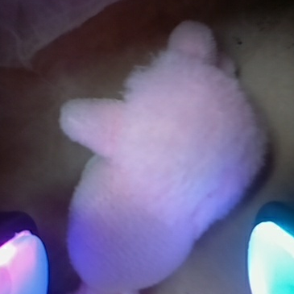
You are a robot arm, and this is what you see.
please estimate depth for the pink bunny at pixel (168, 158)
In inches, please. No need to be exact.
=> Its depth is about 3 in.
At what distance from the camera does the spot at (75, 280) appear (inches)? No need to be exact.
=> Approximately 3 in.
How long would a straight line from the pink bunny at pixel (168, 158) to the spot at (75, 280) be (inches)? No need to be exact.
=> Roughly 2 in.
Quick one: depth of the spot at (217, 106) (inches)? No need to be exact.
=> About 3 in.
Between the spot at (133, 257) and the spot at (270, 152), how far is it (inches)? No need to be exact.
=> Roughly 2 in.
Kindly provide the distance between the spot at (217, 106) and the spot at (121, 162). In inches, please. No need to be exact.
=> Best guess: 1 in.
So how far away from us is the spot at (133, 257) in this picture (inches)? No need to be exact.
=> 3 in, roughly.
